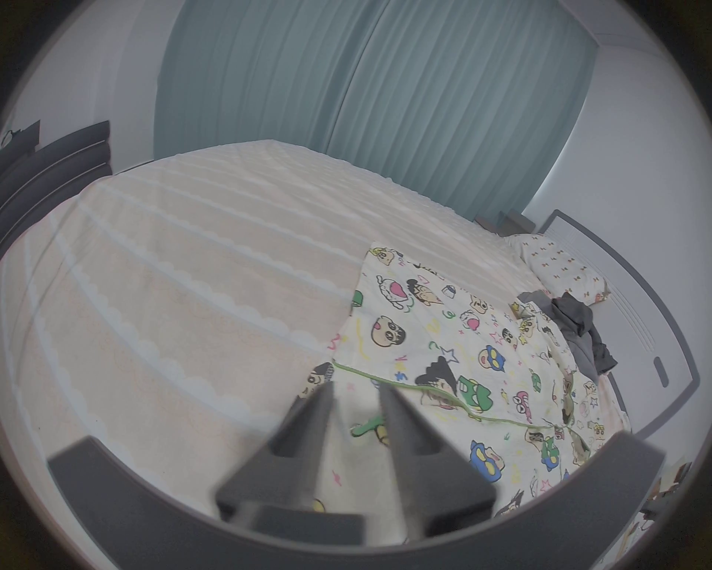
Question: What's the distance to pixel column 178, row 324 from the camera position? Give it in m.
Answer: 0.128

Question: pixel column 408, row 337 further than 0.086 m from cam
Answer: Yep.

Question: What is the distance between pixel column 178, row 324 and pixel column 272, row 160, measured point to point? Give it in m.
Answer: 0.649

